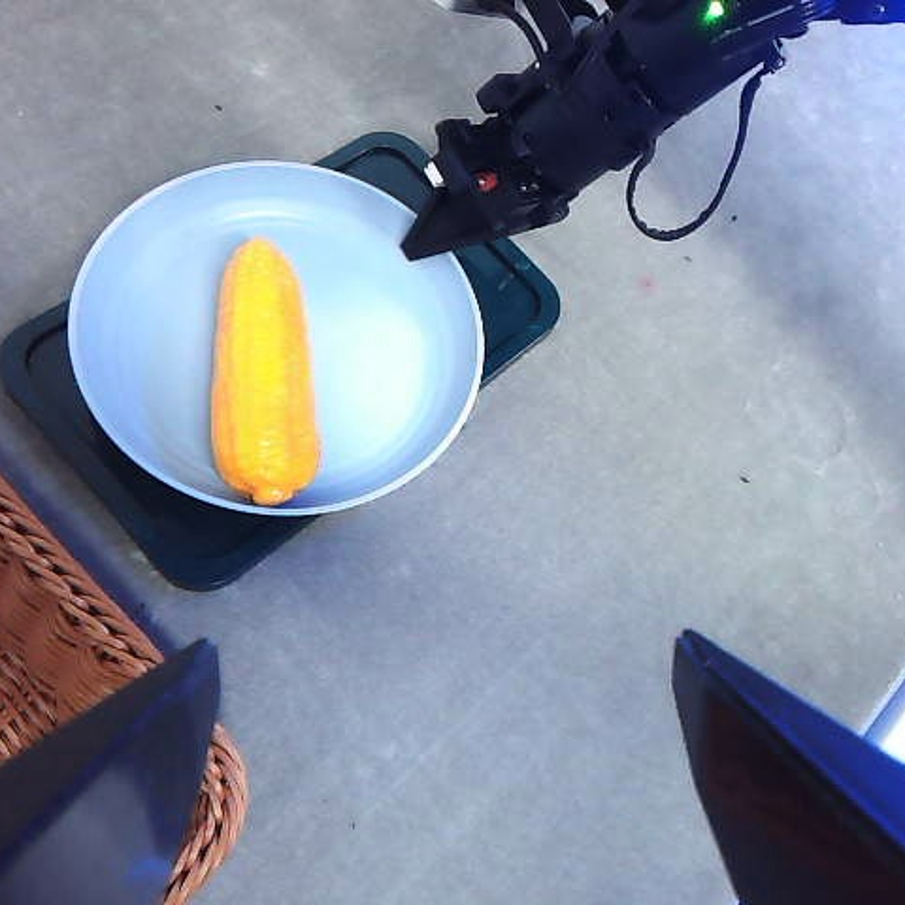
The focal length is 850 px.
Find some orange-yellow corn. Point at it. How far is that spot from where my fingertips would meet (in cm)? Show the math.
Where the fingertips would meet: at (456, 659), depth ≈ 12.3 cm
Orange-yellow corn: at (263, 370), depth ≈ 39.6 cm
Ahead = object depth − fingertip depth = 39.6 − 12.3 = 27.3 cm
Right of the fingertips ≈ -8.8 cm
Down from the fingertips ≈ -6.8 cm
Distance = √(ahead² + right² + down²) = √(27.3² + (-8.8)² + (-6.8)²) = 29.5 cm
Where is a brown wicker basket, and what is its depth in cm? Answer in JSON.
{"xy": [40, 604], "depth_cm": 33.2}
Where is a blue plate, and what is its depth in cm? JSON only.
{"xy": [151, 281], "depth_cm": 44.1}
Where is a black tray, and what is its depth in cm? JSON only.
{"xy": [519, 300], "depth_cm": 50.5}
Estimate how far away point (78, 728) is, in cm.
9.5
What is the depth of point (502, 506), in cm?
45.1
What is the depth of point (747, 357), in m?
0.529
